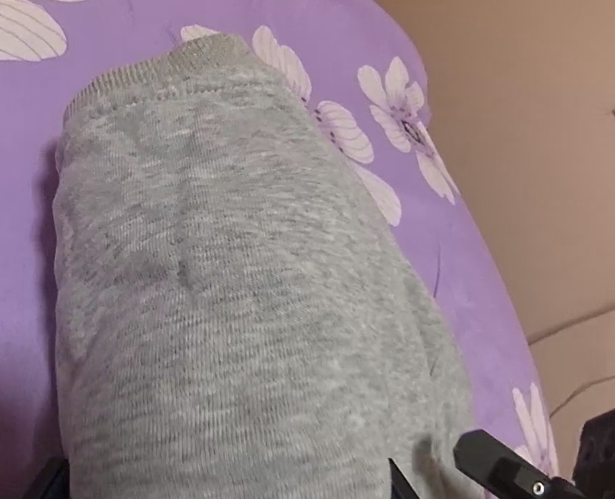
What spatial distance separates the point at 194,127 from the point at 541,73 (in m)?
1.104

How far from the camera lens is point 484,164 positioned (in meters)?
1.011

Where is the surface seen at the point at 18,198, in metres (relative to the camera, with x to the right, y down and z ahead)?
(-0.101, -0.023, 0.134)

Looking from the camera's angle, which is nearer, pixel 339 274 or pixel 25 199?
pixel 339 274

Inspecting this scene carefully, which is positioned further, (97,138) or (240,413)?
(97,138)

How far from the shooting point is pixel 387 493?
85mm

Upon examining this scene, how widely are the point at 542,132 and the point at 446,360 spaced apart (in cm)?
93.0

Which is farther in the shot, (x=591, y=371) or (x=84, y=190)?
(x=591, y=371)

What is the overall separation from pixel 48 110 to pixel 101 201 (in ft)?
0.338

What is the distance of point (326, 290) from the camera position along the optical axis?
0.100 meters

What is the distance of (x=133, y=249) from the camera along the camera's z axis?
0.096 metres

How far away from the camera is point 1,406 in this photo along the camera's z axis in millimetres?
94

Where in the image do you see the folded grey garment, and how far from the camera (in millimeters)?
(229, 358), 83 millimeters

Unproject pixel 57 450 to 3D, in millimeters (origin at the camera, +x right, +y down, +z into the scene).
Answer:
(-70, 55, 100)

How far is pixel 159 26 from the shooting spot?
275 millimetres

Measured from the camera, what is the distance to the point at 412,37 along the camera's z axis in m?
1.164

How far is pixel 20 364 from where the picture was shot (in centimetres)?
10.5

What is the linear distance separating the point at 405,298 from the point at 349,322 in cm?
10.1
